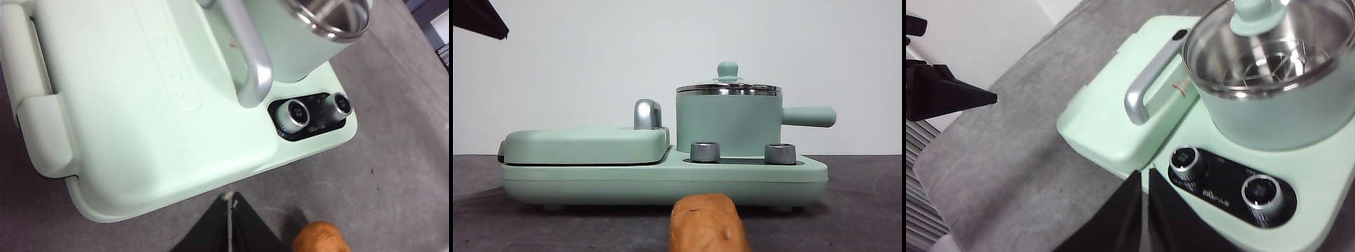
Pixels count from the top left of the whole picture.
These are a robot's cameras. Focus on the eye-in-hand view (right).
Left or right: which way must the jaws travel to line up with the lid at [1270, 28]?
Right
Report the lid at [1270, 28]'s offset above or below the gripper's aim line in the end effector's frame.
0.026 metres up
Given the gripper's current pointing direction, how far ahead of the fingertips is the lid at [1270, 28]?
0.186 metres
